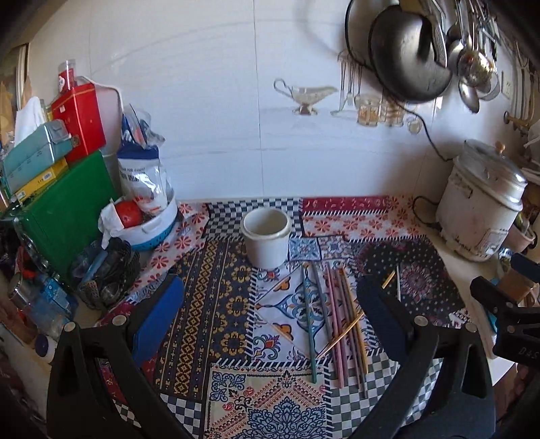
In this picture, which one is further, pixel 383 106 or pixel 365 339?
pixel 383 106

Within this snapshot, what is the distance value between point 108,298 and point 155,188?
0.828ft

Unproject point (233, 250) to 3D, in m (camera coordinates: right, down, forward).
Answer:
(-0.080, 0.073, 0.445)

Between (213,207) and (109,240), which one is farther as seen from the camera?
(213,207)

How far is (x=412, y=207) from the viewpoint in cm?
51.5

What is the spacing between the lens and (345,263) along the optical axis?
40.8 cm

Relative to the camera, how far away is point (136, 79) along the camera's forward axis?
33.2 centimetres

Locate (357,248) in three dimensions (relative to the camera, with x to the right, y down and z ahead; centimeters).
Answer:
(19.8, 7.1, 43.7)

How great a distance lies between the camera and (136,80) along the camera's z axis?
334 mm

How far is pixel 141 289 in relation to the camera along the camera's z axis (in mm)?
328

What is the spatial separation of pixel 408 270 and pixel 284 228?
11.79 inches

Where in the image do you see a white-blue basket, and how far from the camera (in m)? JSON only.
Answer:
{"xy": [152, 230], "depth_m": 0.386}

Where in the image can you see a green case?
[64, 216]

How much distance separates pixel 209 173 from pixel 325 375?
50.3 centimetres

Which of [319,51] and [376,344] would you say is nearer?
[376,344]

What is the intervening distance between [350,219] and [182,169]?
0.46 metres

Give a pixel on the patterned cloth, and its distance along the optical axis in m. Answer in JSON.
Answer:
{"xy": [219, 321], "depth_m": 0.317}

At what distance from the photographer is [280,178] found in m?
0.52

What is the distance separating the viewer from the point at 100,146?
0.38 metres

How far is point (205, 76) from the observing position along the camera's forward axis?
1.158ft

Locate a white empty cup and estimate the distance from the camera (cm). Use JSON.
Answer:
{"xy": [267, 236], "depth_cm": 36.1}
